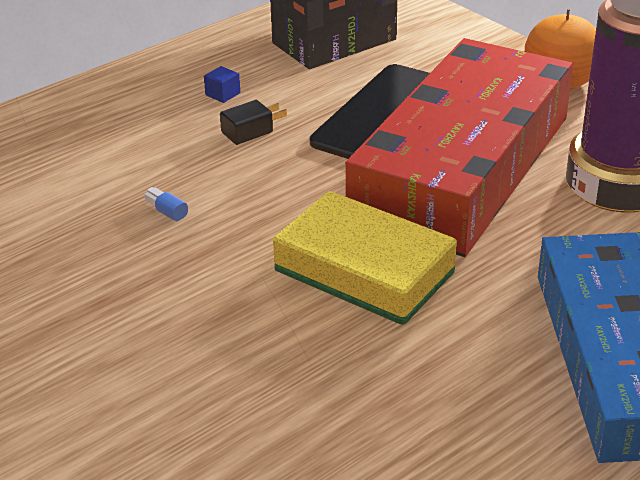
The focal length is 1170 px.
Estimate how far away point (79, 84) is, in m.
1.092
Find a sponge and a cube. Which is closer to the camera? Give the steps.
Sponge: at (365, 256), depth ≈ 82.8 cm
Cube: at (222, 84), depth ≈ 104.6 cm
Comparison: 82.8 < 104.6
Closer to the camera: sponge
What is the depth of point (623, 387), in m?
0.709
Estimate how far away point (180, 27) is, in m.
2.764
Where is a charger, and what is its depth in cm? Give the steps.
Position in the image: (249, 121)
Opposite edges: (247, 102), (259, 136)
Size in pixels = √((259 − 247)² + (136 − 102)²) = 36 px
Physical size ≈ 3.3 cm
Depth = focal length × physical size ÷ size in pixels = 1170 × 3.3 ÷ 36 = 107.2 cm
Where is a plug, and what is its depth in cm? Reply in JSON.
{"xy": [166, 203], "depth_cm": 91.3}
